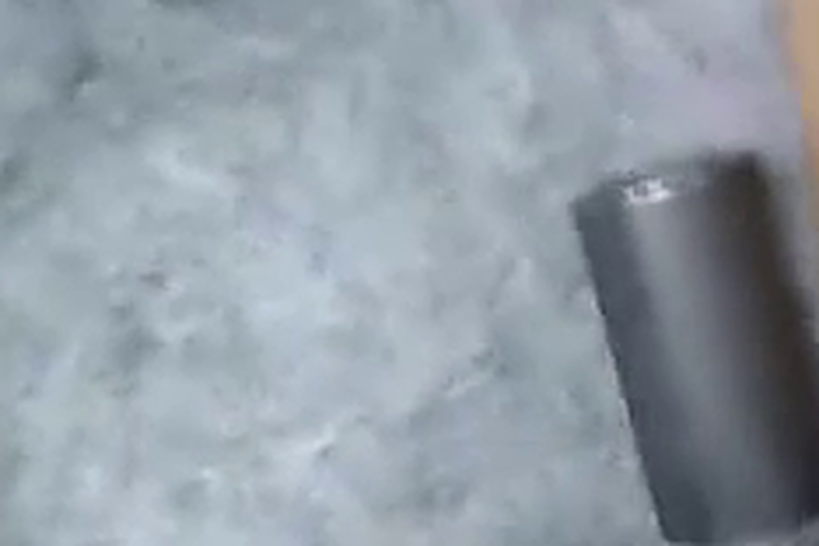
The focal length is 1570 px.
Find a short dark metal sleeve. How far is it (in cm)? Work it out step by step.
Position in the image: (701, 348)
Edge pixels: (668, 161), (771, 535)
Span in the image = √((771 − 668)² + (535 − 161)²) = 388 px
Actual span ≈ 3.8 cm
Distance from the camera = focal length × actual span ÷ span in the image = 1570 × 3.8 ÷ 388 = 15.4 cm
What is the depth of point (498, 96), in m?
0.15
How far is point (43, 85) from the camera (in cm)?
14.5
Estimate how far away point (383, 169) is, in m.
0.15
